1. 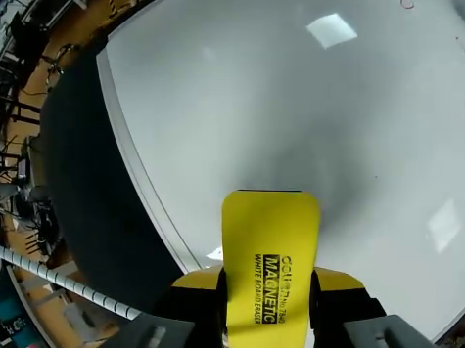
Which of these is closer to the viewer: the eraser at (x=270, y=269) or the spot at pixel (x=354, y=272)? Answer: eraser at (x=270, y=269)
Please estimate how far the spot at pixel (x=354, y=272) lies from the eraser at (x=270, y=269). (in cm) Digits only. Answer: 10.2
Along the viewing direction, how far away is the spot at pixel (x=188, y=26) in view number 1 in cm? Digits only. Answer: 16.9
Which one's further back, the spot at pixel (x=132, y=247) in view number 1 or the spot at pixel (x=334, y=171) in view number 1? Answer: spot at pixel (x=132, y=247) in view number 1
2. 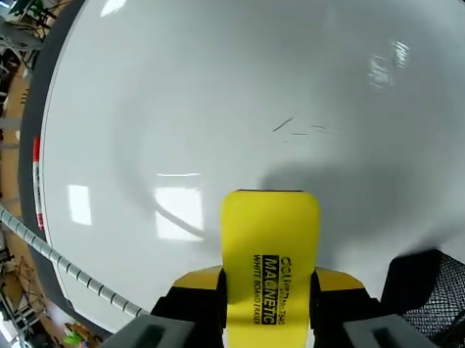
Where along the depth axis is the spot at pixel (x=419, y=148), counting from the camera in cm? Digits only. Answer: 12.6
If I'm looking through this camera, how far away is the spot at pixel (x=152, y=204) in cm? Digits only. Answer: 17.2
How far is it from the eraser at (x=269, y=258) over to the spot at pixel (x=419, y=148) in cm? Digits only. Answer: 16.4
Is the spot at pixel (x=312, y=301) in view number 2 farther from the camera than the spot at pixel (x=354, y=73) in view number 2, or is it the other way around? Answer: spot at pixel (x=354, y=73) in view number 2
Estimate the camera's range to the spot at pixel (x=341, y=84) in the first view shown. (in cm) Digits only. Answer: 14.1
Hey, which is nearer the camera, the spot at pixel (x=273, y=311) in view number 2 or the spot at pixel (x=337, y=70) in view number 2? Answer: spot at pixel (x=273, y=311) in view number 2
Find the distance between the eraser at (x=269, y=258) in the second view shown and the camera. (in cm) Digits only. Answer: 8.7
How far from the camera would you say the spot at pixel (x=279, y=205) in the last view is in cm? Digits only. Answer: 8.9
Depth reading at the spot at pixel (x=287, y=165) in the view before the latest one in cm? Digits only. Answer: 14.7
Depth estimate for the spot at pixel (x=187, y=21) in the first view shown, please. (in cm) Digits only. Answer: 17.0
